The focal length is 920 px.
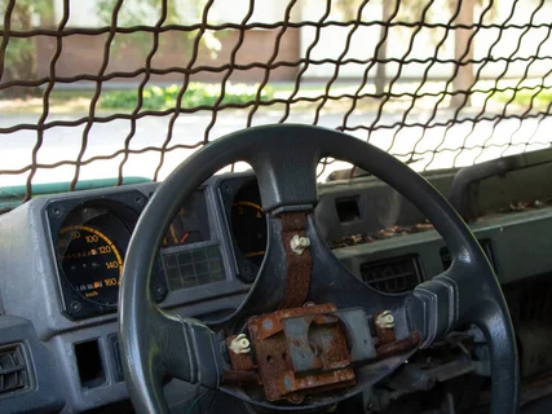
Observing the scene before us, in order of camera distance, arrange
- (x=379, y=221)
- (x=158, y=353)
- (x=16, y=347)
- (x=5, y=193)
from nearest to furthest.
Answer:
(x=158, y=353)
(x=16, y=347)
(x=5, y=193)
(x=379, y=221)

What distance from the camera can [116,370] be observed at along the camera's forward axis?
77.3 inches

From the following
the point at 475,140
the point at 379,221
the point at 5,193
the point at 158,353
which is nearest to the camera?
the point at 158,353

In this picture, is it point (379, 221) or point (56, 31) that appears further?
point (379, 221)

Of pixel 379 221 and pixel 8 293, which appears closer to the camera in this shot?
pixel 8 293

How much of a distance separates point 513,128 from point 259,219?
164 cm

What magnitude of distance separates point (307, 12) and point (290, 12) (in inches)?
7.6

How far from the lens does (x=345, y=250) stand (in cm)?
252

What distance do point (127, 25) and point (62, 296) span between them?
80 cm

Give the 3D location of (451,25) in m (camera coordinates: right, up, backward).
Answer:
(0.59, 0.61, -3.10)

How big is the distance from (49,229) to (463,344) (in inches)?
48.8

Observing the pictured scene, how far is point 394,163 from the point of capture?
1.89 meters

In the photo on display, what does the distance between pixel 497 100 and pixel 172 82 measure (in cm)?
135

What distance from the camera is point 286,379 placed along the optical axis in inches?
66.5

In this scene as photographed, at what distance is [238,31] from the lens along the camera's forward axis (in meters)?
2.63

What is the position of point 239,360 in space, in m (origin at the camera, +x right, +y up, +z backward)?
(-0.07, -0.28, -1.67)

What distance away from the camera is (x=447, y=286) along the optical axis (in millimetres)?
1858

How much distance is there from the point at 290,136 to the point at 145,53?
891 millimetres

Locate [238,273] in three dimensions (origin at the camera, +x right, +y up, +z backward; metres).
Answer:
(-0.09, -0.16, -2.20)

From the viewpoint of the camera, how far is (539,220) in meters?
2.89

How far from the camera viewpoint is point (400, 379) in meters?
2.45

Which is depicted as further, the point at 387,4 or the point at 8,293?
the point at 387,4

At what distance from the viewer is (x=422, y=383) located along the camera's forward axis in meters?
2.44
